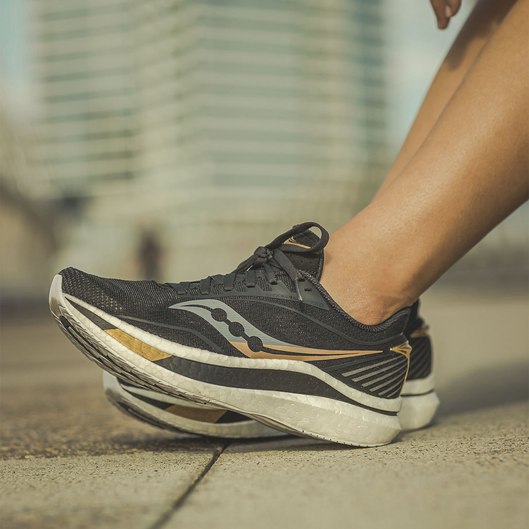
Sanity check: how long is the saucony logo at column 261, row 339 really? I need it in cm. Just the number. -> 18.1
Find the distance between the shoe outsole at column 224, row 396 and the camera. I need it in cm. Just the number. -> 58.4
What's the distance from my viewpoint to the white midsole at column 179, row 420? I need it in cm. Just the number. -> 65.9
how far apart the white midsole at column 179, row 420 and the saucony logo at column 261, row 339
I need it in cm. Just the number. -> 11.4
